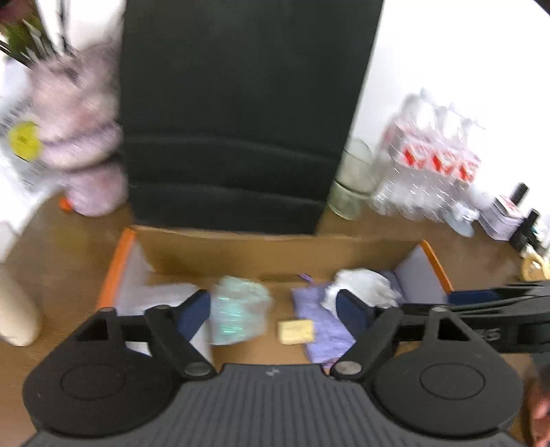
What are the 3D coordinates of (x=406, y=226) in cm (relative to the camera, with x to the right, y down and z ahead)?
(22.6, -0.6, 39.9)

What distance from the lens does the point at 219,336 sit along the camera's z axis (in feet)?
0.661

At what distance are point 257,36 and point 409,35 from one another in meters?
0.230

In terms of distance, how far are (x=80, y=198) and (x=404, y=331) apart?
15.55 inches

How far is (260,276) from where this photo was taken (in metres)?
0.281

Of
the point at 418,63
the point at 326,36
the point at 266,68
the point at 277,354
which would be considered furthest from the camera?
the point at 418,63

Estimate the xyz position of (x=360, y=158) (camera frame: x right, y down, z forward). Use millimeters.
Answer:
(134, -111, 372)

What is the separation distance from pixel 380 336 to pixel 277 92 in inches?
8.70

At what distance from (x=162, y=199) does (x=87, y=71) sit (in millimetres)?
188

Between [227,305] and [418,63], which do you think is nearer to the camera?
[227,305]

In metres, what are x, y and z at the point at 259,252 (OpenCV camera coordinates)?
(-0.015, 0.021, 0.254)

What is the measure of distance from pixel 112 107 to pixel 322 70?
0.795 ft

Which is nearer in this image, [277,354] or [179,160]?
[277,354]

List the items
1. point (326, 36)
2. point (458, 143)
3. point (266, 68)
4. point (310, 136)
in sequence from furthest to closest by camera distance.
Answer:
point (458, 143) > point (310, 136) > point (266, 68) > point (326, 36)

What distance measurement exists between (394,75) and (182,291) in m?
0.379

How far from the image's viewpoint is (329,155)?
0.848ft

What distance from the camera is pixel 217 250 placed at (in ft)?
0.813

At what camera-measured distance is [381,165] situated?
1.203ft

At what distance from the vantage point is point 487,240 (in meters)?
0.423

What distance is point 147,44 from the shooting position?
0.574 feet

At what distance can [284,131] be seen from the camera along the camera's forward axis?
0.245m

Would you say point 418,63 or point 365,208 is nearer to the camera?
point 418,63

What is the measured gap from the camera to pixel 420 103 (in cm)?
29.2
